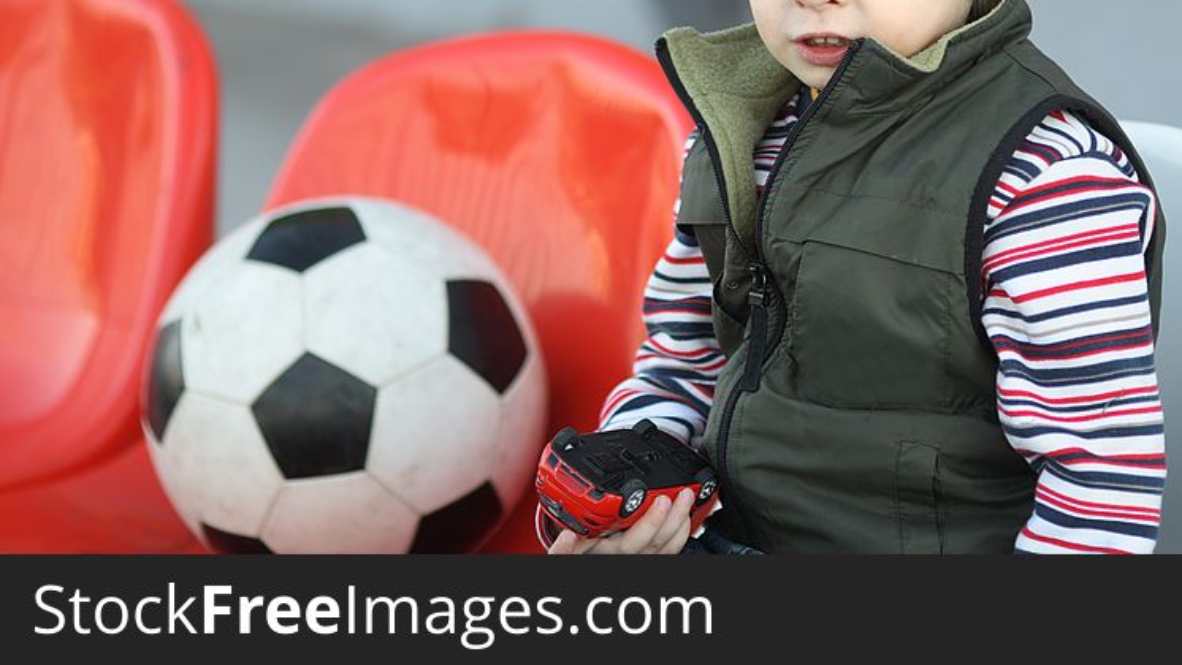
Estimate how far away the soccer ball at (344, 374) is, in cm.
578.9
